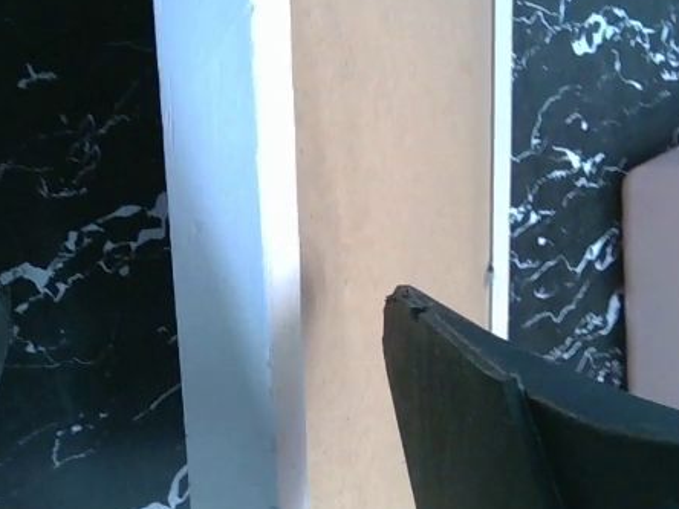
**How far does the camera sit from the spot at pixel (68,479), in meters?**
It's roughly 0.285 m from the lens.

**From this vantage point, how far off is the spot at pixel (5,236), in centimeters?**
The camera is 24.9 cm from the spot at pixel (5,236).

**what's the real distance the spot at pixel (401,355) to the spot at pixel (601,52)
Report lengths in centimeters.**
Somewhere around 43.7 cm.

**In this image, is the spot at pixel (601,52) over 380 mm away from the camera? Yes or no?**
yes

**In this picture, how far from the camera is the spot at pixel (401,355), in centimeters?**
Roughly 13.9 cm from the viewpoint.

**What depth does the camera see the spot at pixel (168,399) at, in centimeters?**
Approximately 31.3 cm.

